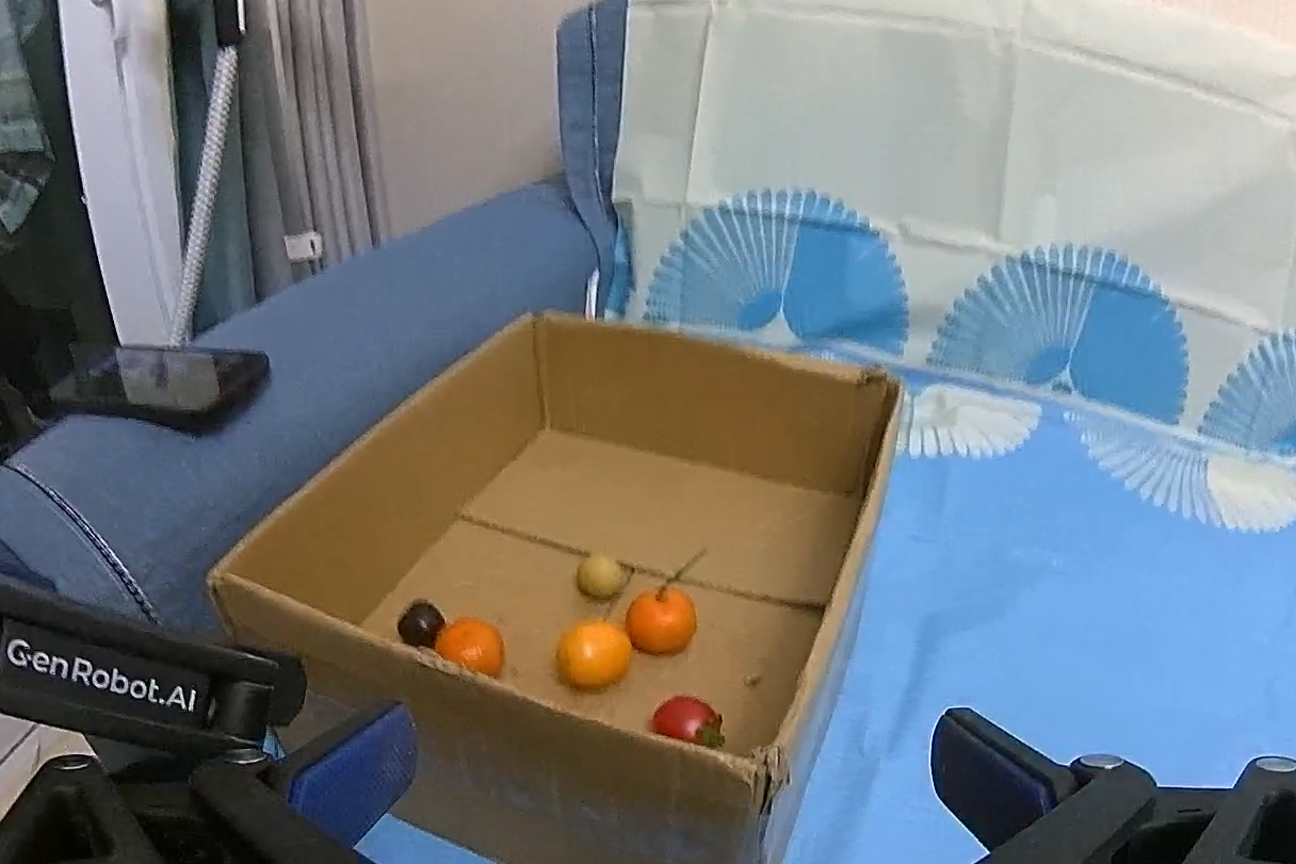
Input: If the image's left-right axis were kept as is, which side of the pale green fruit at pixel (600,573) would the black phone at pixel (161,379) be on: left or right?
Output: Left
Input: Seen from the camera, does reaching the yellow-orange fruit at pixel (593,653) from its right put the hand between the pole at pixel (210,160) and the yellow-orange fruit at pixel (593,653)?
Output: No
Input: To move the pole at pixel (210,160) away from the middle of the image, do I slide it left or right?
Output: Left
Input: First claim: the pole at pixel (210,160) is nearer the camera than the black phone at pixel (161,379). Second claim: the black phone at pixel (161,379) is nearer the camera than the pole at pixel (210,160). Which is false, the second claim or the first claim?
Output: The first claim
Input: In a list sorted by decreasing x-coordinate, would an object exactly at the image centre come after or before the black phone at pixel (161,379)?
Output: Before
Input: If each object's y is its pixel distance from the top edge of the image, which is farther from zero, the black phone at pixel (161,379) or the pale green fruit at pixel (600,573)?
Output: The pale green fruit
